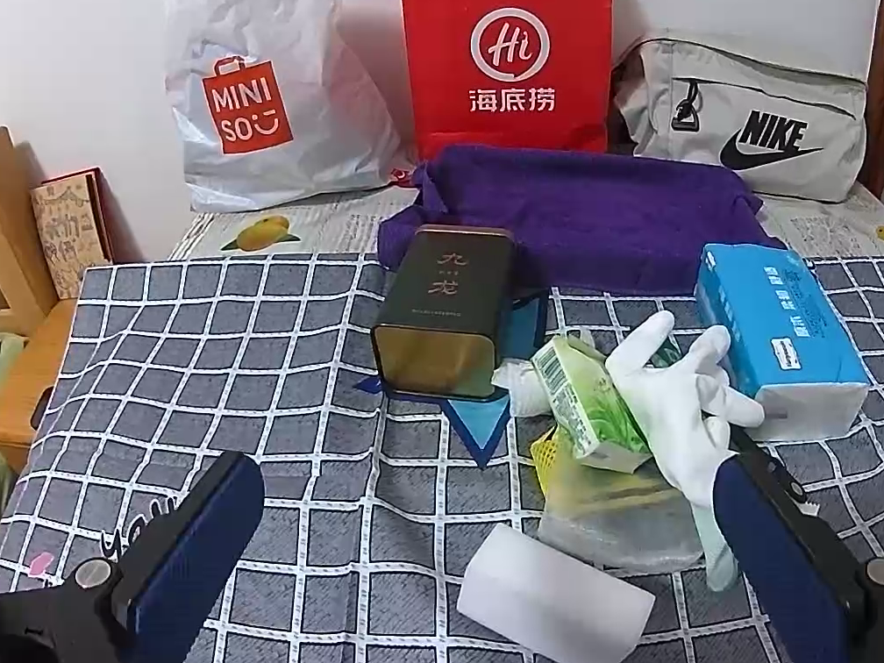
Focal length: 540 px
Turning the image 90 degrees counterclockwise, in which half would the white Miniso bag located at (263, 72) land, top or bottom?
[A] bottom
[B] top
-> A
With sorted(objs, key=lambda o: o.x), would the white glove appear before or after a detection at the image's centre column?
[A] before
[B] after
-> B
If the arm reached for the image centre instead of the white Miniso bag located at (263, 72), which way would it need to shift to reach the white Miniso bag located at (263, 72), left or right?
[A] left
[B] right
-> A
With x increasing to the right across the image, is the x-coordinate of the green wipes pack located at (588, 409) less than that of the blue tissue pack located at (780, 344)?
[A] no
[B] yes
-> B
